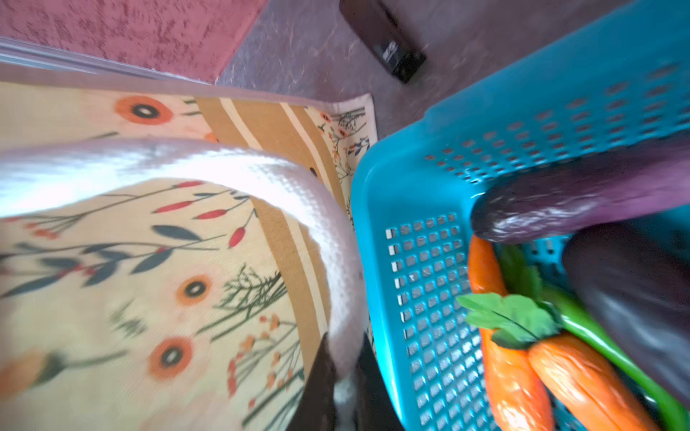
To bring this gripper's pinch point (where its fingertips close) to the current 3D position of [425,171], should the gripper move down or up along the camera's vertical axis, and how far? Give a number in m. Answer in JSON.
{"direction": "up", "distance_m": 0.074}

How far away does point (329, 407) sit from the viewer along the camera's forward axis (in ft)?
0.212

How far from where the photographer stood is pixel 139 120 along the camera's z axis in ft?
0.461

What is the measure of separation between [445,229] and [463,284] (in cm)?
4.5

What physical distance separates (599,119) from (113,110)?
24.2 cm

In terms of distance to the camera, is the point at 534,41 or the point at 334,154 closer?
the point at 534,41

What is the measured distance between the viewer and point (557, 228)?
0.470 feet

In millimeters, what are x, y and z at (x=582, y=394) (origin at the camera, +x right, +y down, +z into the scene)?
(143, 103, 143)

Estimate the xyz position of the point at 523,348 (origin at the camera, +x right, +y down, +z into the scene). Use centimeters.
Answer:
(12.7, 9.1, 16.9)

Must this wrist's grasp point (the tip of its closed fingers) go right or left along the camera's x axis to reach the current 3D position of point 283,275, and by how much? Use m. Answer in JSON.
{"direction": "left", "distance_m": 0.040}

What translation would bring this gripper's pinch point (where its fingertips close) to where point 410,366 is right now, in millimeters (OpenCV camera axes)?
(47, 47, 65)

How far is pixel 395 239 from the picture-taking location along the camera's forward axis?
0.548 ft

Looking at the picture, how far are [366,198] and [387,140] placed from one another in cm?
3.7

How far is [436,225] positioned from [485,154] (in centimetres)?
6.5

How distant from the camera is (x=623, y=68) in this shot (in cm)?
7.9

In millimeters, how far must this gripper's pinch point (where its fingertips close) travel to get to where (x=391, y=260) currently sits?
79

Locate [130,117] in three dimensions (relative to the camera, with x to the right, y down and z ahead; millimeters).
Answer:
(-119, -49, 137)

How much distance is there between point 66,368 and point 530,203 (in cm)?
24.3

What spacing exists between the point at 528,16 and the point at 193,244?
10.40 inches

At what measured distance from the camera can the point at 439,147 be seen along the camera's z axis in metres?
0.129

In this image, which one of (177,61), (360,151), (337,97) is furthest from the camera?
(177,61)

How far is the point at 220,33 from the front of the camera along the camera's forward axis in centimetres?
50.2

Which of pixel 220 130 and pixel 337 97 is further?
pixel 337 97

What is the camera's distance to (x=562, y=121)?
10.8 cm

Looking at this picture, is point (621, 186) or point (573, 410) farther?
point (573, 410)

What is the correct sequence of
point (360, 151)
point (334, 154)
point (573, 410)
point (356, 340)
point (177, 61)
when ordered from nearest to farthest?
point (356, 340) → point (573, 410) → point (334, 154) → point (360, 151) → point (177, 61)

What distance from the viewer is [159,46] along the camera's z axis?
51.0 centimetres
